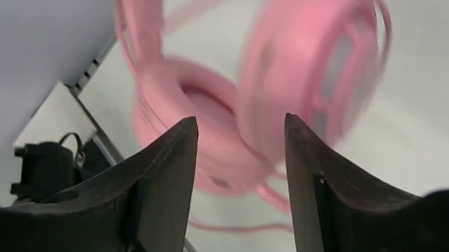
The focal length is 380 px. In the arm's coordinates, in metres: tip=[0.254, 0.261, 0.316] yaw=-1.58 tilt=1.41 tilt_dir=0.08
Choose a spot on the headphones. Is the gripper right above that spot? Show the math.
Headphones: at (314, 62)
Where the gripper would land: (394, 219)
Gap right in the image: about 0.024 m (measured parallel to the ground, though from here the point appears left of the landing spot)
Gap up in the image: about 0.034 m
Image right, in the arm's axes = (cos(yaw), sin(yaw)) = (cos(-1.58), sin(-1.58)) = (-0.009, -1.000)
Image up, in the arm's axes = (-sin(yaw), cos(yaw)) = (1.000, -0.009)
Move = gap right * image right + gap up * image up = 0.024 * (-0.009, -1.000) + 0.034 * (1.000, -0.009) = (0.034, -0.024) m
New position = tip + move = (0.254, 0.261) + (0.034, -0.024) = (0.288, 0.237) m
Length of the move = sqrt(0.034^2 + (-0.024)^2) = 0.042 m
Lined up (within 0.02 m)? 0.042 >= 0.02, so no
